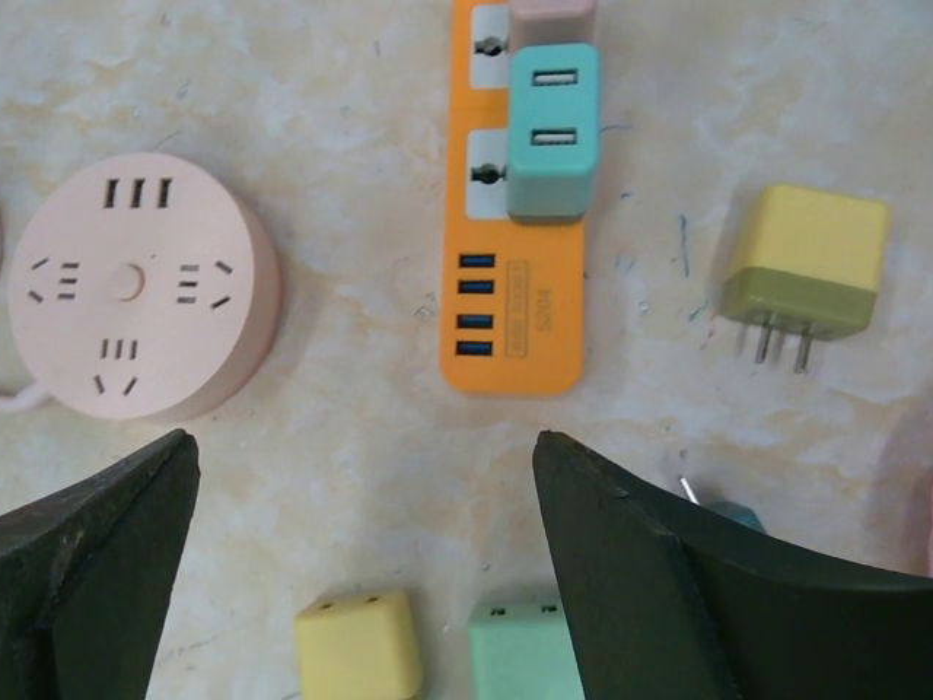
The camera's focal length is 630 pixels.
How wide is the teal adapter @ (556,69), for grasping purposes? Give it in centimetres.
2.5
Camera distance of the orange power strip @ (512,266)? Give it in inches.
8.6
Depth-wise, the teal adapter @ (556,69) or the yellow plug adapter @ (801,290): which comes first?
teal adapter
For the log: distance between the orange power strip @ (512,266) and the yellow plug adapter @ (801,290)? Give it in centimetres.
9.4
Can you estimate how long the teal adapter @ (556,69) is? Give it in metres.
0.052
